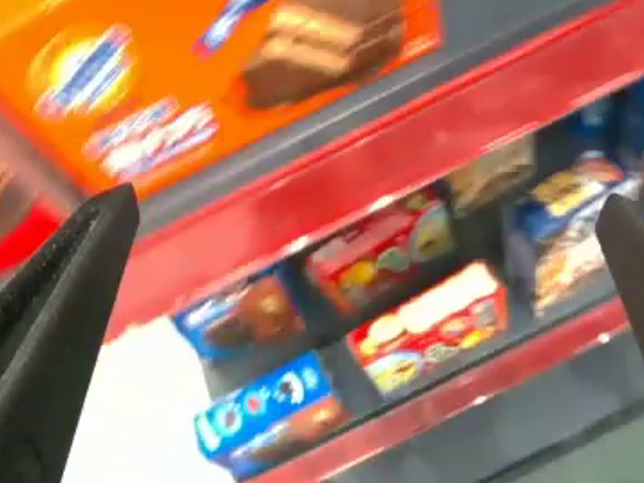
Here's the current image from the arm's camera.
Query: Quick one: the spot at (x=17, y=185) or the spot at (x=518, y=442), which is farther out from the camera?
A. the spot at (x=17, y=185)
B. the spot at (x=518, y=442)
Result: B.
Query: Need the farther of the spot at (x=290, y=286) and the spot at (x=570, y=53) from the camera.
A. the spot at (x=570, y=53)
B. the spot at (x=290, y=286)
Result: B.
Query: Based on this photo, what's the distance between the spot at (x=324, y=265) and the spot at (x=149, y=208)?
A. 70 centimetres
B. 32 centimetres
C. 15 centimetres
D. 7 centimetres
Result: B.
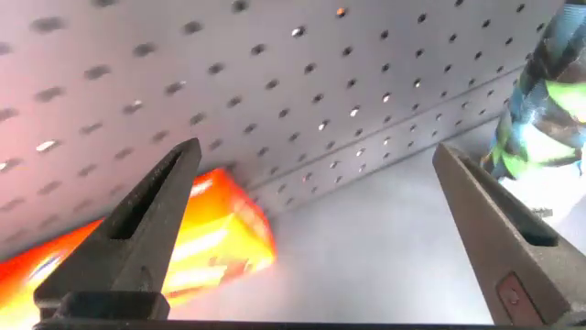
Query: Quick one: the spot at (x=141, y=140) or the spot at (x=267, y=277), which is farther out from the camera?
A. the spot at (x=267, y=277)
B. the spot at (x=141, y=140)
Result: A.
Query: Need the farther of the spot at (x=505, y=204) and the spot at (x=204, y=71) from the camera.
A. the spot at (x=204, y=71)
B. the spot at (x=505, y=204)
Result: A.
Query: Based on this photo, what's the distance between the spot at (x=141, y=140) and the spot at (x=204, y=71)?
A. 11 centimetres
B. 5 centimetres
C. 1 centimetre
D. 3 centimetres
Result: B.
